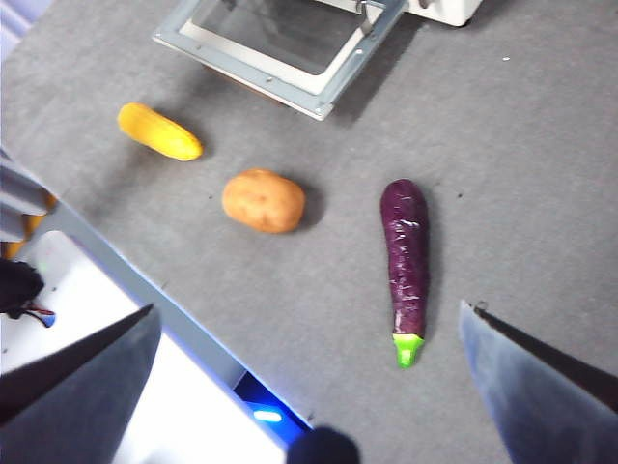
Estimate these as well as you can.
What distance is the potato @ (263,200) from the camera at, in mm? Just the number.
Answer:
427
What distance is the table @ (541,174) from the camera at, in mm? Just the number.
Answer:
405
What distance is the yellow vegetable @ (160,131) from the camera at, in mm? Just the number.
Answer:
521
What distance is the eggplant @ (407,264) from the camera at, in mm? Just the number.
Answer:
382
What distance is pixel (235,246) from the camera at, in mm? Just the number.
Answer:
483
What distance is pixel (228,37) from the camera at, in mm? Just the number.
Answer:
596
